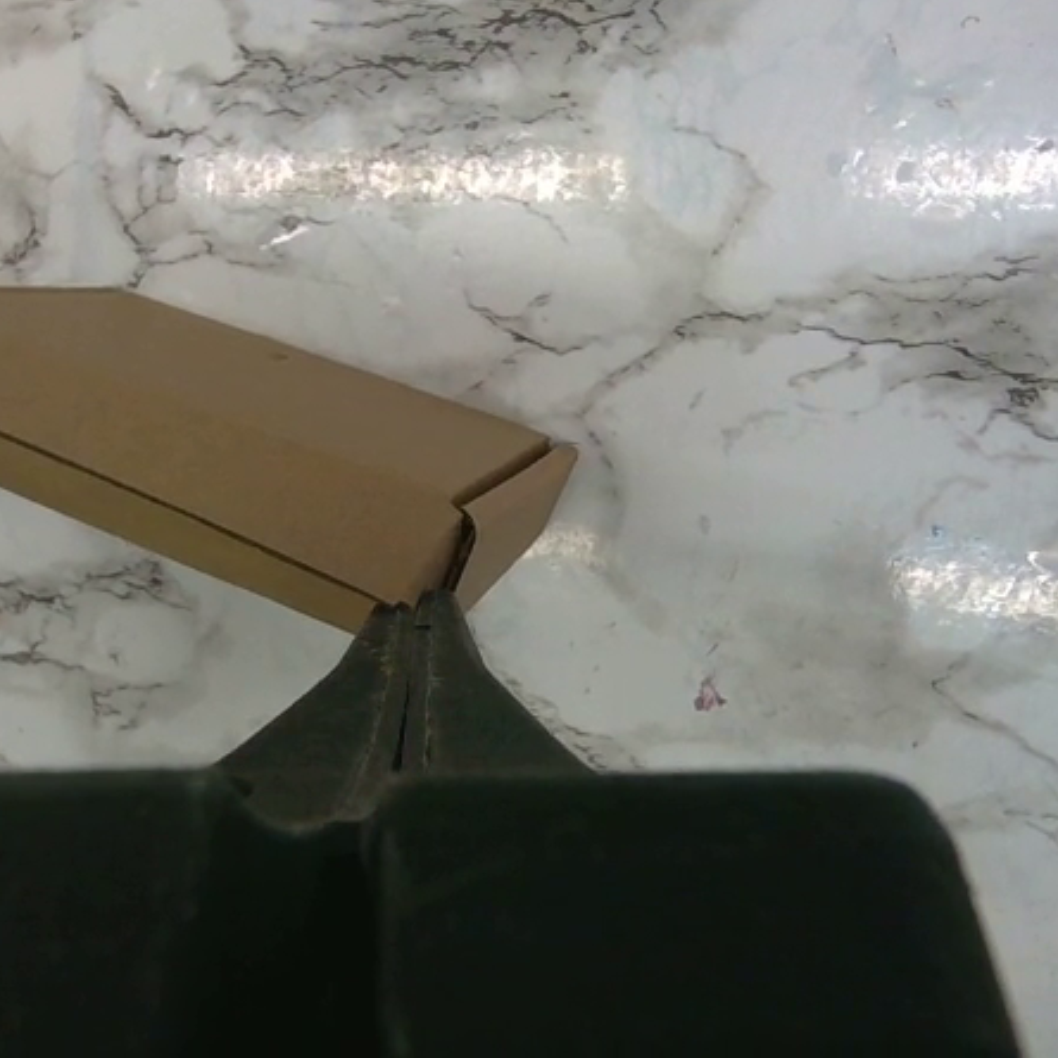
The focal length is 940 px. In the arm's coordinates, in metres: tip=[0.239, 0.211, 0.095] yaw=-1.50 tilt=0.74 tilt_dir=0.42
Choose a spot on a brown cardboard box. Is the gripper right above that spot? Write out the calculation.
Brown cardboard box: at (303, 476)
Going straight down, the gripper lands at: (490, 555)
Error right in the picture ≈ -0.025 m
Error up in the picture ≈ 0.020 m
Picture right, in the arm's axes = (cos(yaw), sin(yaw)) = (cos(-1.50), sin(-1.50)) = (0.071, -0.997)
Picture up, in the arm's axes = (-sin(yaw), cos(yaw)) = (0.997, 0.071)
Move = error right × picture right + error up × picture up = -0.025 × (0.071, -0.997) + 0.020 × (0.997, 0.071) = (0.018, 0.026) m
Target = tip + move = (0.239, 0.211) + (0.018, 0.026) = (0.257, 0.237) m
Length of the move = √(0.018² + 0.026²) = 0.032 m
Lined up (within 0.02 m)? 0.032 ≥ 0.02, so no
